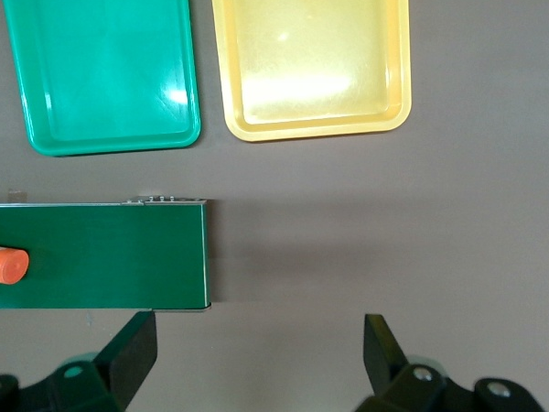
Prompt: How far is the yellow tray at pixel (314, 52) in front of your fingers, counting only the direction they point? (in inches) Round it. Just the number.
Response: 15

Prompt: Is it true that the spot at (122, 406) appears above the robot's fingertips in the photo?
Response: no

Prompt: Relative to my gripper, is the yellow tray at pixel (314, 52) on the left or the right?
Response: right

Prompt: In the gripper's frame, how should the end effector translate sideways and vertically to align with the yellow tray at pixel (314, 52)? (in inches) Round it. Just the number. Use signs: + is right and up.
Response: 2, 9

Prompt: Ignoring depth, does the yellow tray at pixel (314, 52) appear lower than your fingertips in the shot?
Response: no

